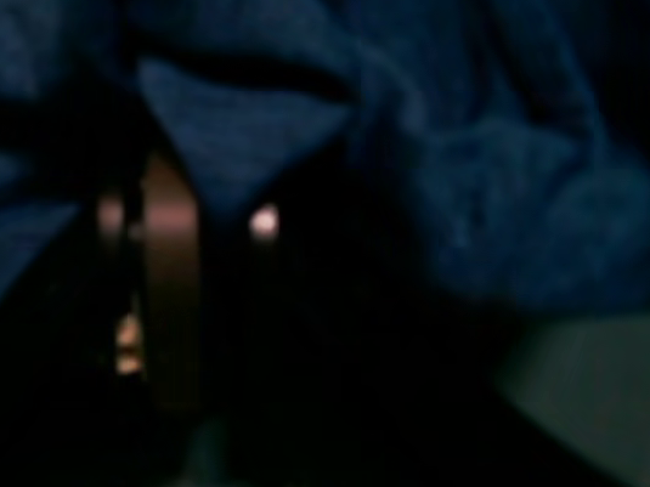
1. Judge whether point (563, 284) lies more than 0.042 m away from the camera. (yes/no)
Yes.
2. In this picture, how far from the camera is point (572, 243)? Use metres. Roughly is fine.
The depth is 0.10 m.
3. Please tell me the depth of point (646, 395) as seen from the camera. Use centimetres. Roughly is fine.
Close to 11 cm.
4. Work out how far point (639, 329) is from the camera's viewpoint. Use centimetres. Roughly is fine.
It's 11 cm away.
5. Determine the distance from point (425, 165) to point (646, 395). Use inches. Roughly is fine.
About 2 in apart.
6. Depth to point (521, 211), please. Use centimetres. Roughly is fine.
10 cm.
